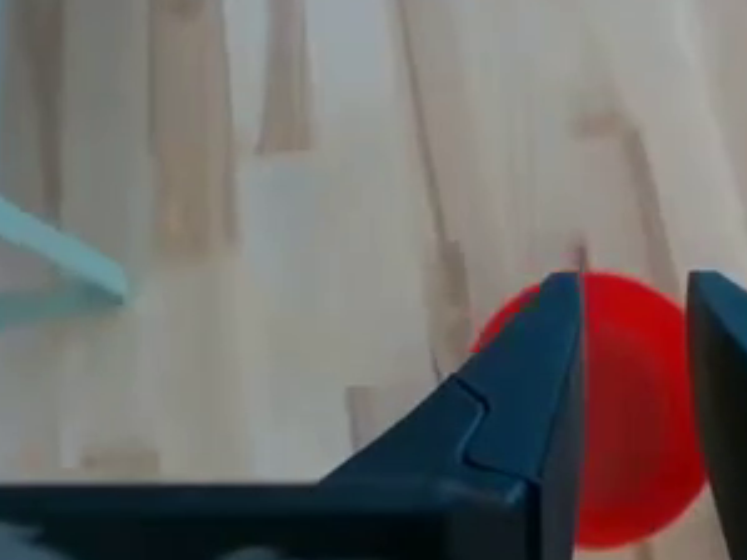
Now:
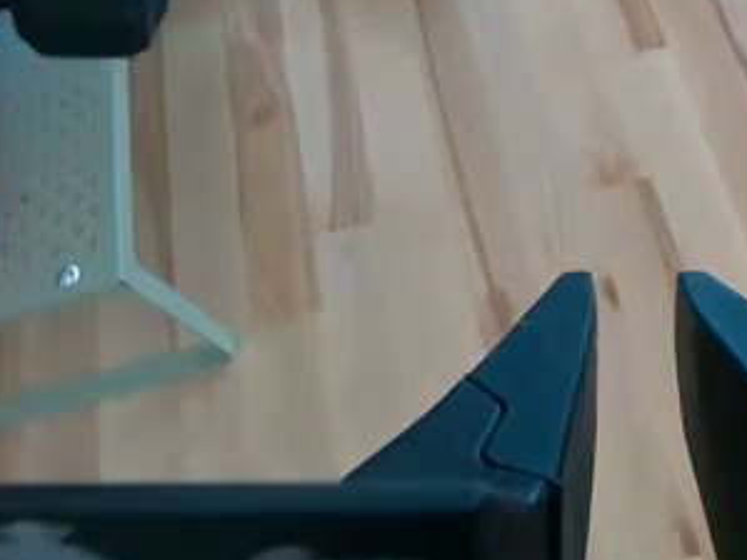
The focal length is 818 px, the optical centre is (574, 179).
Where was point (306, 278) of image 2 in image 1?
[223, 210]
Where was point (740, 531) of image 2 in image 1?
on the gripper
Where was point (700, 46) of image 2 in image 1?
out of view
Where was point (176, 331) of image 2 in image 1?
[54, 264]
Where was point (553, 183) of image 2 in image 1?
[527, 126]
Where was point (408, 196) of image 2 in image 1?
[355, 122]
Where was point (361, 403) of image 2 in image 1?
[279, 366]
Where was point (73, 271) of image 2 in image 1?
out of view
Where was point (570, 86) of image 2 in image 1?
[558, 11]
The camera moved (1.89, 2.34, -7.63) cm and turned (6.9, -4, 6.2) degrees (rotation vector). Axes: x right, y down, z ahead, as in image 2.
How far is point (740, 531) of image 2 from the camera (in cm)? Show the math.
In image 1: it moves with the camera, so can't triangulate
Depth ≈ 8.3 cm
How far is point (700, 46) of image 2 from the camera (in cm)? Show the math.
In image 1: out of view, so can't triangulate
Depth ≈ 58.3 cm
